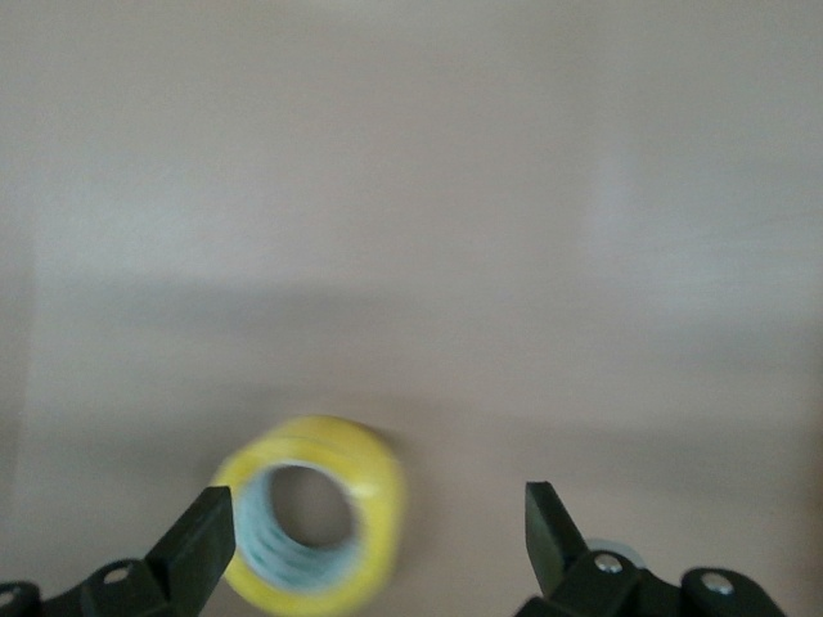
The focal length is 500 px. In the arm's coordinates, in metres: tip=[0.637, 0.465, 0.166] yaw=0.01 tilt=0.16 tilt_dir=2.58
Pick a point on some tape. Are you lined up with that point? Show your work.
Tape: at (289, 579)
Going straight down, the gripper lands at: (428, 394)
Error right in the image ~ -0.079 m
Error up in the image ~ -0.100 m
Image right, in the arm's axes = (cos(yaw), sin(yaw)) = (cos(0.01), sin(0.01)) = (1.000, 0.010)
Image up, in the arm's axes = (-sin(yaw), cos(yaw)) = (-0.010, 1.000)
Move = error right * image right + error up * image up = -0.079 * (1.000, 0.010) + (-0.100) * (-0.010, 1.000) = (-0.078, -0.101) m
Target = tip + move = (0.637, 0.465) + (-0.078, -0.101) = (0.559, 0.364) m
Distance to move = sqrt((-0.078)**2 + (-0.101)**2) = 0.128 m
Lined up (within 0.02 m)? 0.128 >= 0.02, so no
